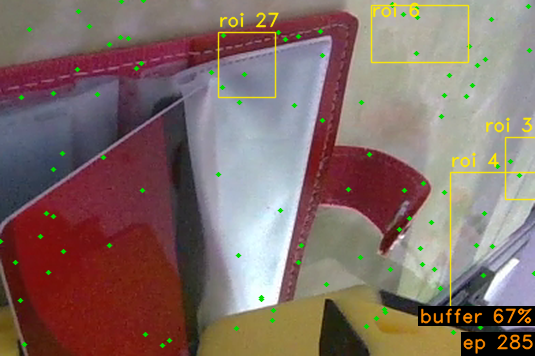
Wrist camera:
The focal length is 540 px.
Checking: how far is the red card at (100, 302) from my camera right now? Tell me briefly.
Close to 84 mm.
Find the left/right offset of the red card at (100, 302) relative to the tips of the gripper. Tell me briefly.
Just about 15 mm left.
